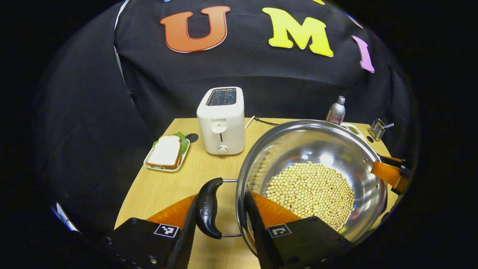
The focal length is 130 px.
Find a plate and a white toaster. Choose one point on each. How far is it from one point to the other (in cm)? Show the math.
Plate: at (164, 170), depth ≈ 33.5 cm
White toaster: at (221, 108), depth ≈ 31.7 cm
Offset in the image plane ≈ 24.8 cm
Depth offset = 33.5 − 31.7 = 1.8 cm
Total distance = √(offset in the image plane² + depth offset²) = √(24.8² + 1.8²) = 24.9 cm
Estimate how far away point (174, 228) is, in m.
0.066
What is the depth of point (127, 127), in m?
0.532
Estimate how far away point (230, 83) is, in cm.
52.6
